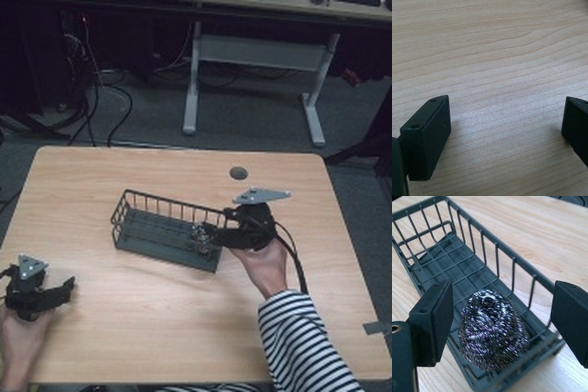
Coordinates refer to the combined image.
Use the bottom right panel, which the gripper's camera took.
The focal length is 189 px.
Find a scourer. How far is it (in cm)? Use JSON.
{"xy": [492, 327], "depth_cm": 13.3}
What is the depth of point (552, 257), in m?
0.301
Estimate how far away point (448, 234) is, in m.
0.296
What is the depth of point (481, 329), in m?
0.134
